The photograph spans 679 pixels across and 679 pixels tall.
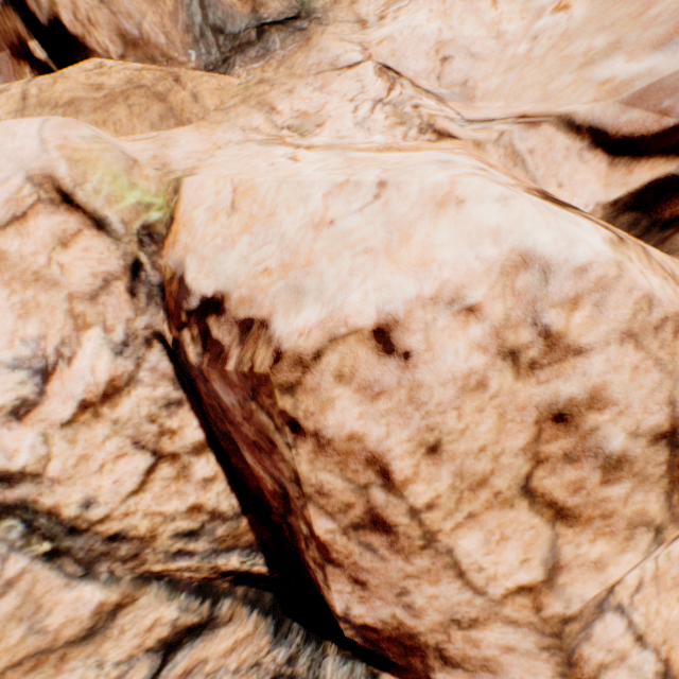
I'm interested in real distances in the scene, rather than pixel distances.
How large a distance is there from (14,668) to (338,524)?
5.50 metres

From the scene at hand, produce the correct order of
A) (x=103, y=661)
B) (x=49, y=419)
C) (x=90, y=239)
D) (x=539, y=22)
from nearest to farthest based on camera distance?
(x=49, y=419) < (x=90, y=239) < (x=103, y=661) < (x=539, y=22)

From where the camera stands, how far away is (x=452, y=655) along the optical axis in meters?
4.34

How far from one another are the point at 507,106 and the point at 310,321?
17.7 ft

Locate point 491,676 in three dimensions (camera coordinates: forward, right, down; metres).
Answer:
(4.26, 1.91, 4.22)

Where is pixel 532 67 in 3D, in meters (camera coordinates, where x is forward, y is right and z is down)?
(5.77, 3.27, -4.62)

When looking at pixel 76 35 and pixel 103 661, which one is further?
pixel 76 35

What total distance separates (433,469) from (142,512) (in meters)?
4.78

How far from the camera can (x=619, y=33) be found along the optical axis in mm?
4879

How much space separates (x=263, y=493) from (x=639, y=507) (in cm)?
486

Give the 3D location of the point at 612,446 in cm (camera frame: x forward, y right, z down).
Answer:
(330, 265, 104)

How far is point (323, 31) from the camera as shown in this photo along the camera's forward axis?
314 inches

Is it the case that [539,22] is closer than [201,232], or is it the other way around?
[201,232]

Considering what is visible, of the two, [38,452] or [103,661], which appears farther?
[103,661]

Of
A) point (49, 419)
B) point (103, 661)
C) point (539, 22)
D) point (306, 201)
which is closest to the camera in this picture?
point (306, 201)

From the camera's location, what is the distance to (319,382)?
3260 mm

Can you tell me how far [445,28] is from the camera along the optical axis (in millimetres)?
6715

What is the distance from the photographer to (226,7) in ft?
28.6

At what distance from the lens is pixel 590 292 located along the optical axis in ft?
10.0

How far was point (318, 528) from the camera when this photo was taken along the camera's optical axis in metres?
3.99

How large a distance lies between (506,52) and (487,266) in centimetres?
595

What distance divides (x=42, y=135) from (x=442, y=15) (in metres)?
7.62

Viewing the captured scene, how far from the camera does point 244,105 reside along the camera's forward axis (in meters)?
7.68
